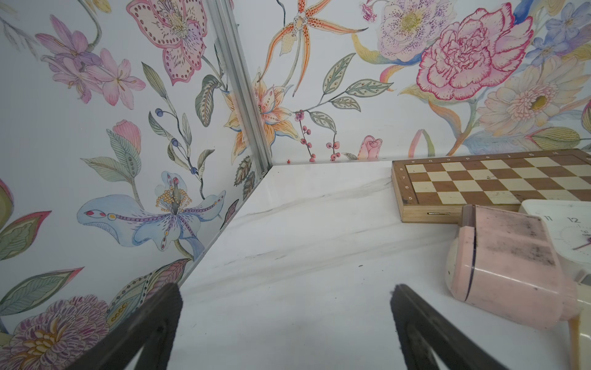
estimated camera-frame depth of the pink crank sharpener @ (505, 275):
0.165m
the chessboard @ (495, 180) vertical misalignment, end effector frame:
down 0.037m
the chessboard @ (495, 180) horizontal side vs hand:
right
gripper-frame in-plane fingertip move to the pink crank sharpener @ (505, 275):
right 0.170m; down 0.050m
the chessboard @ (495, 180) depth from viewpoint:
0.277m
